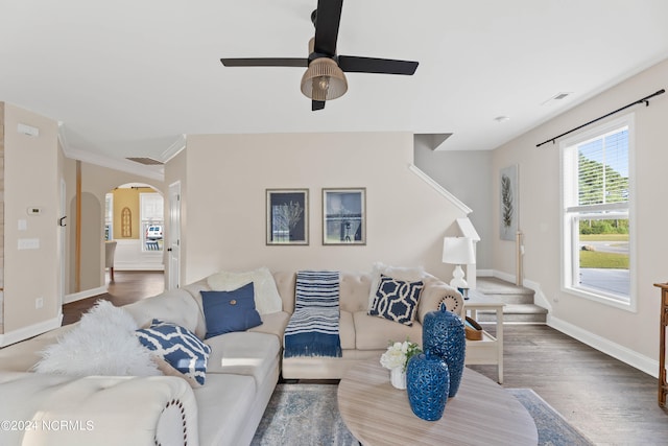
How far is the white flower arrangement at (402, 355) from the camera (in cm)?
162.8
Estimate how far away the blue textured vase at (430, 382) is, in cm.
136.6
